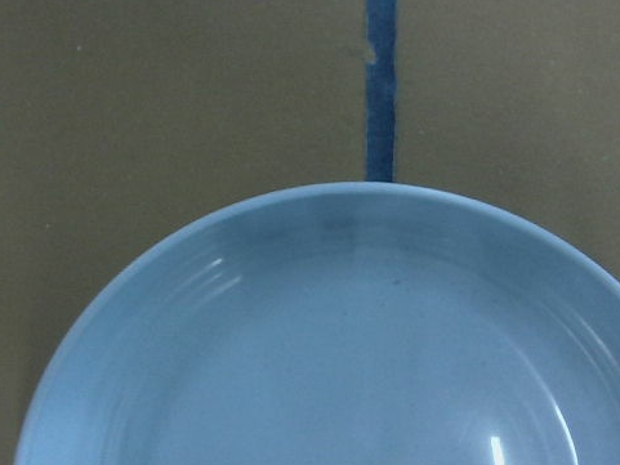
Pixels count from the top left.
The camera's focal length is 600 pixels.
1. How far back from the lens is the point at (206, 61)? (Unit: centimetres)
18.8 centimetres
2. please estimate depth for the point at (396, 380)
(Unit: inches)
7.3 inches
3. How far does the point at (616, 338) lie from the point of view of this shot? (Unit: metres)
0.167 metres
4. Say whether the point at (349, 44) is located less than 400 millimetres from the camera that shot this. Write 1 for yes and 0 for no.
1
